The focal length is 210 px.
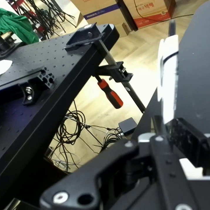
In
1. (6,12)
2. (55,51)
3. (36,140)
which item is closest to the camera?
(36,140)

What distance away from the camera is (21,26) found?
251.7cm

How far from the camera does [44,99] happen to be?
36.9cm

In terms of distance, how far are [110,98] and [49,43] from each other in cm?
21.7

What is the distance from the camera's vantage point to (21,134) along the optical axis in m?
0.33

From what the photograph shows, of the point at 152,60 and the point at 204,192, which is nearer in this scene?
the point at 204,192

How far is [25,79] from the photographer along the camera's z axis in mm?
385

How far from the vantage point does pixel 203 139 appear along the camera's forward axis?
0.12 m

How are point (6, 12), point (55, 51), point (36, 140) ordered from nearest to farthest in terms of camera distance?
point (36, 140)
point (55, 51)
point (6, 12)

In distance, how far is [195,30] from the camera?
1.801 ft

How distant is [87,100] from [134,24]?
3.641 ft

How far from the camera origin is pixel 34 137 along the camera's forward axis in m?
0.35

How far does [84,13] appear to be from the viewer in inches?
101.19

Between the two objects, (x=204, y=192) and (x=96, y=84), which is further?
(x=96, y=84)

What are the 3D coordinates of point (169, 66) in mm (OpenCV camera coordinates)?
(45, -27, 147)

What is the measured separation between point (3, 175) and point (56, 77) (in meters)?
0.18

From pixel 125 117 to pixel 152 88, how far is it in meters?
0.33

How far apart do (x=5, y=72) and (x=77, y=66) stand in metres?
0.30

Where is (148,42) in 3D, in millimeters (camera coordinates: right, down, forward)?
(456, -654, 2185)

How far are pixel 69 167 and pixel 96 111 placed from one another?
0.56 meters

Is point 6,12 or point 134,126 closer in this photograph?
point 134,126

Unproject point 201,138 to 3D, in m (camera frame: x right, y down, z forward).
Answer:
(0.058, 0.020, 0.121)

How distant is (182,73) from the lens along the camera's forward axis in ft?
1.53
